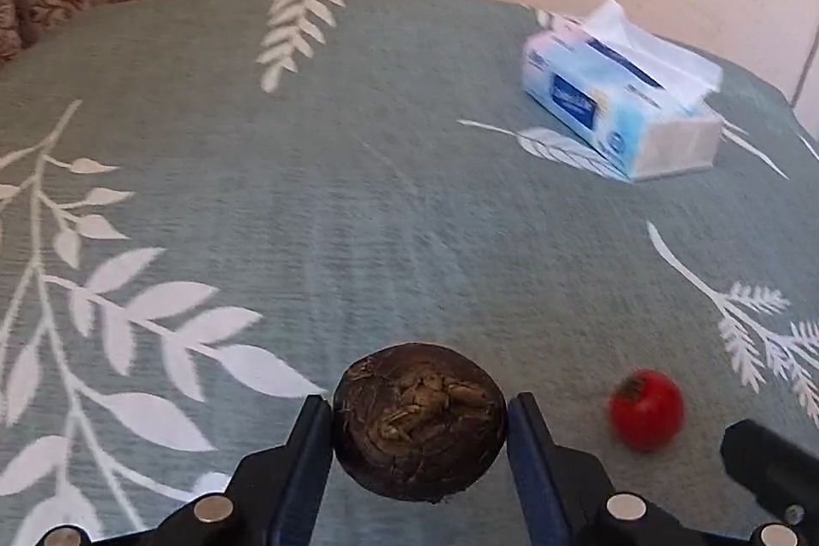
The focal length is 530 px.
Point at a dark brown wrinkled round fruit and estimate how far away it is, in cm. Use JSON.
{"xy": [417, 413], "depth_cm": 11.4}
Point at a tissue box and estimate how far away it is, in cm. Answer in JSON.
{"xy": [630, 94], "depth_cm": 29.0}
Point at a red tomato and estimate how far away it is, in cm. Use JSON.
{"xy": [645, 405], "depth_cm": 16.7}
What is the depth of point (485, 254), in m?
0.239
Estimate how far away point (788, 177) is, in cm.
34.9
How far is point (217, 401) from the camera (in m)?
0.170
